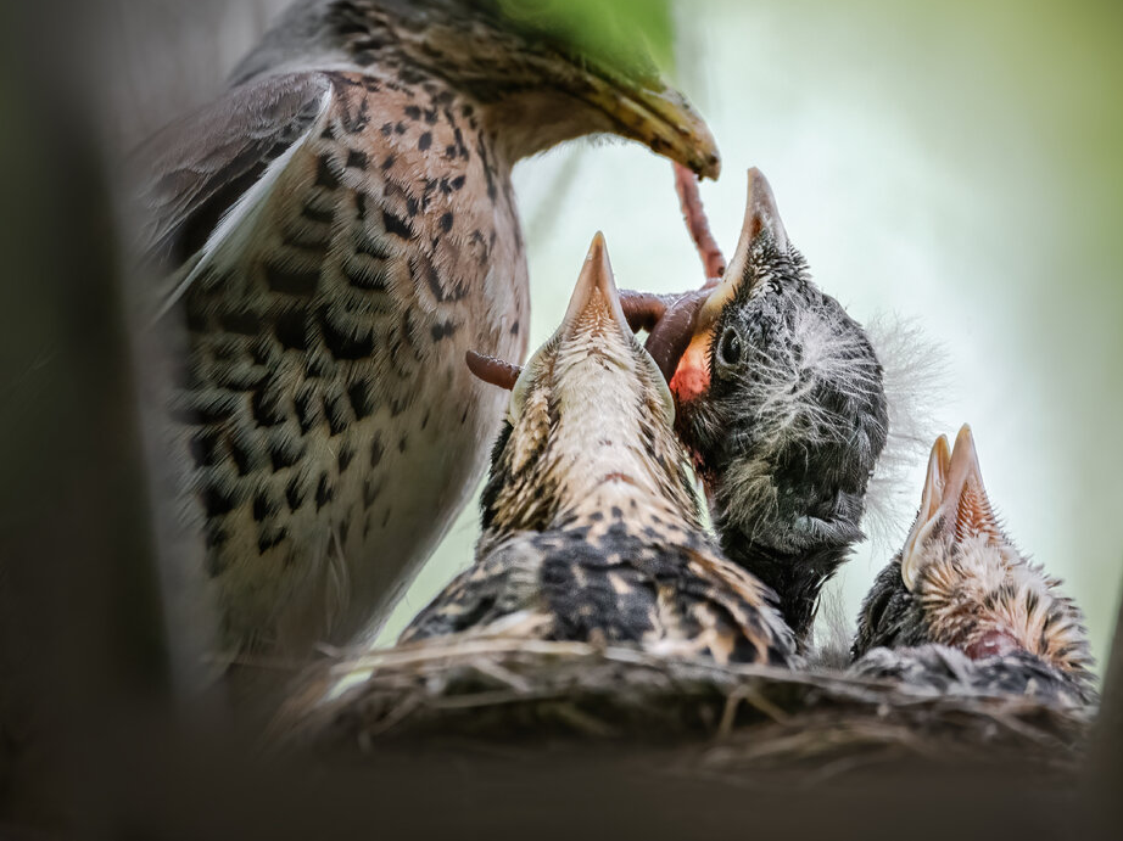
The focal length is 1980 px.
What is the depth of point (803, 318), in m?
0.258
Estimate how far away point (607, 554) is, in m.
0.217
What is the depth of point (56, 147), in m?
0.159
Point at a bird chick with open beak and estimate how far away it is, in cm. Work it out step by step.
Position in the image: (777, 409)
Edges: (752, 168), (804, 642)
Size in pixels = √((804 − 752)² + (642 − 168)²) = 477 px
Actual size ≈ 6.2 cm
Depth = focal length × actual size / size in pixels = 1980 × 6.2 / 477 = 25.7 cm
